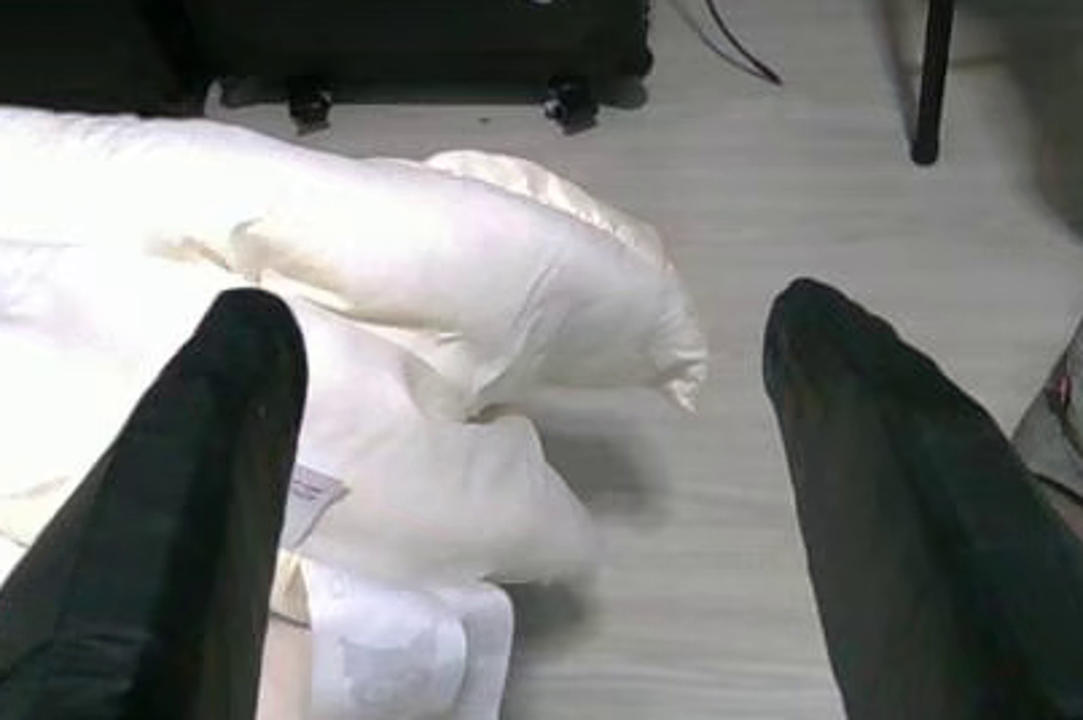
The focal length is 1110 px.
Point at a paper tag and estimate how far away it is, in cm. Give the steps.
Location: (313, 492)
Endpoints: (302, 542), (321, 474)
Size in the image = sqrt((321 - 302)^2 + (542 - 474)^2) = 71 px
Real size: about 2.3 cm
Depth = focal length * real size / size in the image = 1110 * 2.3 / 71 = 36.0 cm
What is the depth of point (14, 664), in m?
0.061
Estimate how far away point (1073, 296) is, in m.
0.897
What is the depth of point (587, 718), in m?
0.765
